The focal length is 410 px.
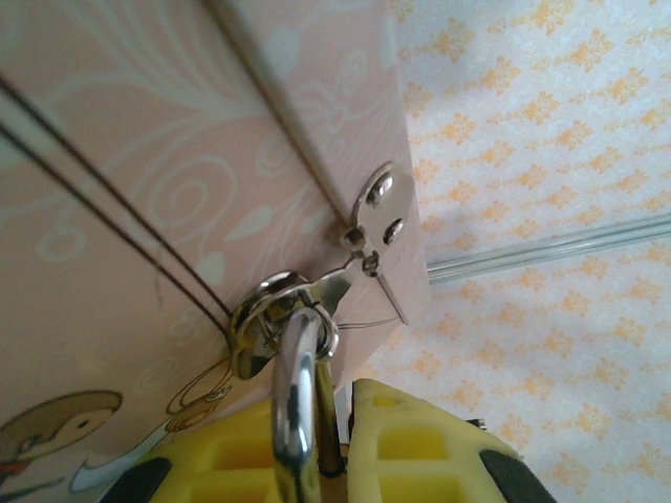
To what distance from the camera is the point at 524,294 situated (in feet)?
2.753

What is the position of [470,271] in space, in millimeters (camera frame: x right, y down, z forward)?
(302, 42, 889)

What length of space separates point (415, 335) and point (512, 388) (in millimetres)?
203

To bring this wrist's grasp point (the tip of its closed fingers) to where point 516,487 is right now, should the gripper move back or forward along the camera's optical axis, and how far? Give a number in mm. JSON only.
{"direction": "back", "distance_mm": 40}

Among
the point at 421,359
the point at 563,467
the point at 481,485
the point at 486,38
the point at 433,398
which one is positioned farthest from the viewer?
the point at 421,359

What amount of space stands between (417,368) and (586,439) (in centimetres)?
29.6

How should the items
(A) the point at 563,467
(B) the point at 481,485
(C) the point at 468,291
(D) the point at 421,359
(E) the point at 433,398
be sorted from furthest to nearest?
(C) the point at 468,291, (D) the point at 421,359, (E) the point at 433,398, (A) the point at 563,467, (B) the point at 481,485

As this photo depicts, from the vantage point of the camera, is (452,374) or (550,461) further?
(452,374)

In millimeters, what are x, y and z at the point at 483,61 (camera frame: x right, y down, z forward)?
(210, -262, 560)

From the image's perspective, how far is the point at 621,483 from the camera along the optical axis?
623mm

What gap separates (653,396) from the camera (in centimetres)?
67.6

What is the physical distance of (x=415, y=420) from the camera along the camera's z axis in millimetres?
72

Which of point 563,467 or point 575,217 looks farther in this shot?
point 575,217

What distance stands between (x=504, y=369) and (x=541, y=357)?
7.0 centimetres

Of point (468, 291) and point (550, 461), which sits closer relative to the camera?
point (550, 461)

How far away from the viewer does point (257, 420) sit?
0.245ft

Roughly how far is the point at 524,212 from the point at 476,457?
2.712 ft

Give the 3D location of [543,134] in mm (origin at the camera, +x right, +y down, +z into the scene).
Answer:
(345, -191, 662)

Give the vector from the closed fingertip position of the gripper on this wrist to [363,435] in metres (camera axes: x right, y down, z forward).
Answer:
(0.004, -0.004, -0.026)

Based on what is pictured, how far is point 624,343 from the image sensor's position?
2.412 feet

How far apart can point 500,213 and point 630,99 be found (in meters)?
0.269

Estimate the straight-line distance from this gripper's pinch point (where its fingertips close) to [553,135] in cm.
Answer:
70.9

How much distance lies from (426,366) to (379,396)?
776 millimetres

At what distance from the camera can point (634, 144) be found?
26.92 inches

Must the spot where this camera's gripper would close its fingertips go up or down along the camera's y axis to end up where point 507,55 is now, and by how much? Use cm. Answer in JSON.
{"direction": "up", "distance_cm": 30.3}

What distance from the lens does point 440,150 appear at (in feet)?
2.219

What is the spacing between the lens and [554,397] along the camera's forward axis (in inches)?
28.16
